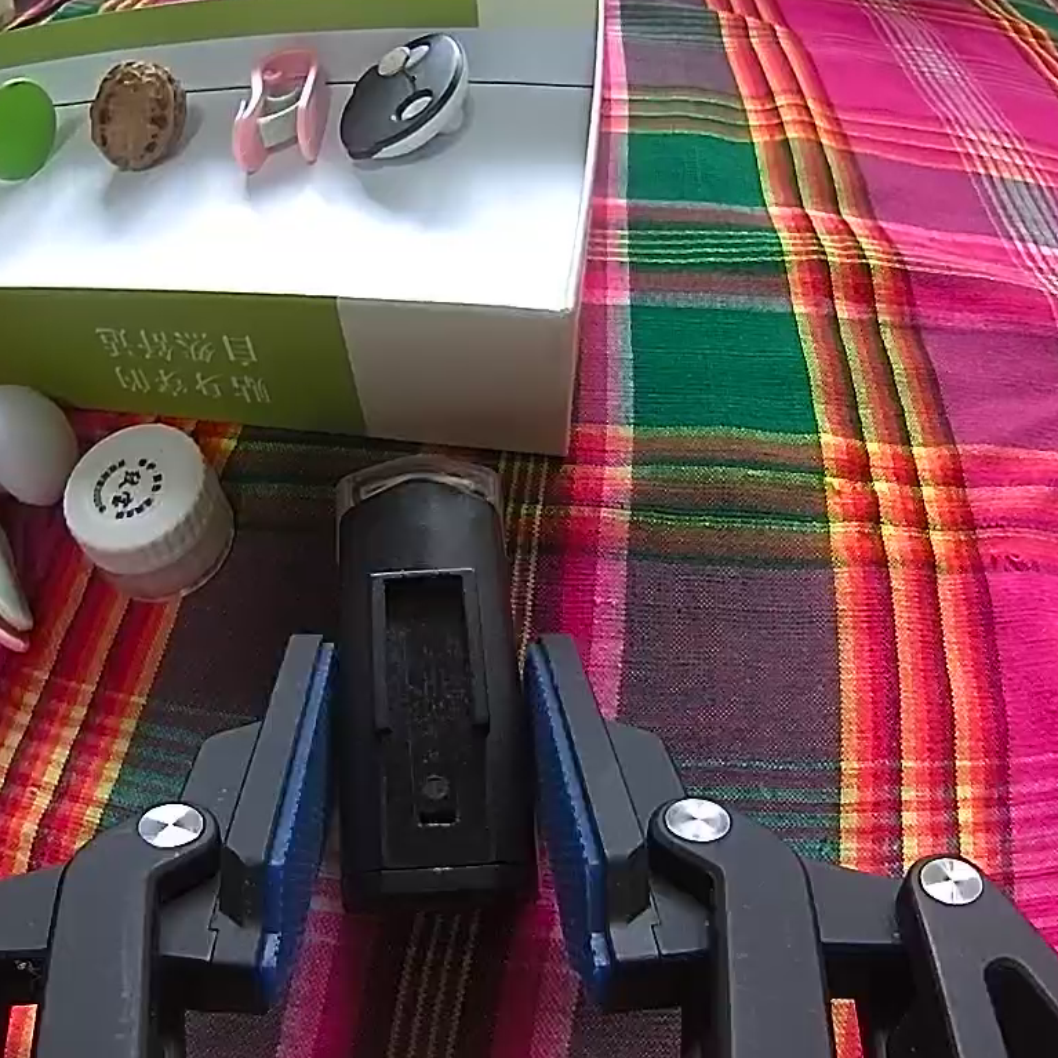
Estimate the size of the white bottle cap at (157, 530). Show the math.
Physical size: about 3.1 cm
Opposite edges: (103, 438), (193, 589)
Size in the image = sqrt((193 - 103)^2 + (589 - 438)^2) = 176 px
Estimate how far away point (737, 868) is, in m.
0.070
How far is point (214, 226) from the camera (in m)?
0.215
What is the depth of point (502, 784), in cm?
10.2
